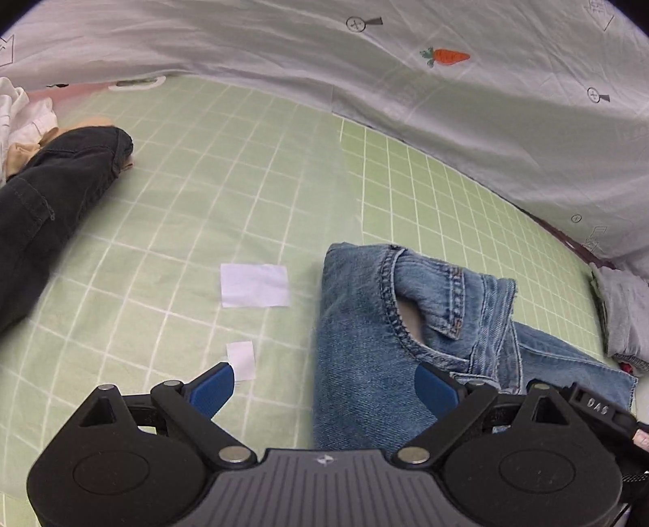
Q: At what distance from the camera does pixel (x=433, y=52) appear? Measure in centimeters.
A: Depth: 31.2 centimeters.
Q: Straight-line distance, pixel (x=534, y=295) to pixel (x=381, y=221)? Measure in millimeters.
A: Around 291 millimeters.
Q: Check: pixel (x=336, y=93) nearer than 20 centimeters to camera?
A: no
